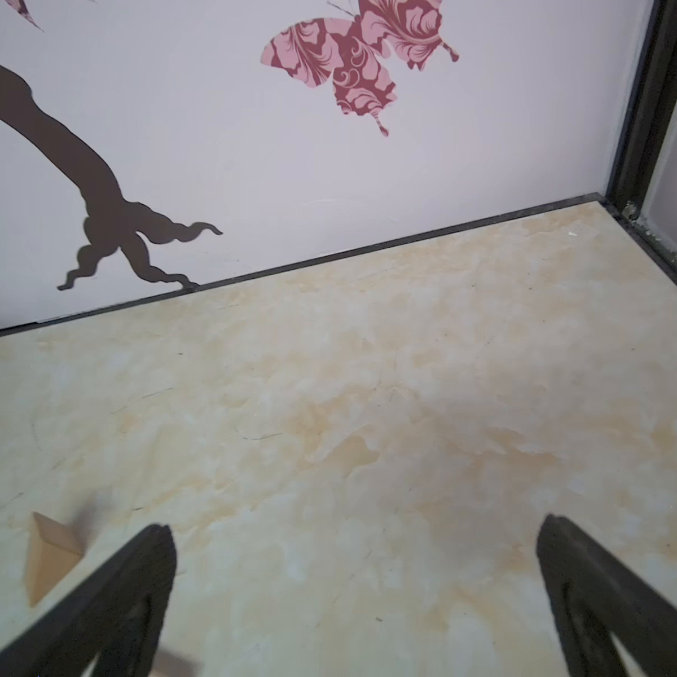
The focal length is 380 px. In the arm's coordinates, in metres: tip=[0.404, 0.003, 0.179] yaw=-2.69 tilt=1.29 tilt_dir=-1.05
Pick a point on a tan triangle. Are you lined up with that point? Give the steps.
Tan triangle: pixel (51, 554)
Going straight down, the gripper lands at: (426, 662)
Offset right in the picture ≈ -0.258 m
Offset up in the picture ≈ 0.059 m
Picture right, in the arm's axes = (cos(yaw), sin(yaw)) = (cos(-2.69), sin(-2.69)) = (-0.900, -0.436)
Picture up, in the arm's axes = (-sin(yaw), cos(yaw)) = (0.436, -0.900)
Move = offset right × picture right + offset up × picture up = -0.258 × (-0.900, -0.436) + 0.059 × (0.436, -0.900) = (0.258, 0.059) m
Target = tip + move = (0.404, 0.003) + (0.258, 0.059) = (0.662, 0.062) m
Distance to move = √(0.258² + 0.059²) = 0.265 m
Lined up (within 0.02 m)? 0.265 ≥ 0.02, so no
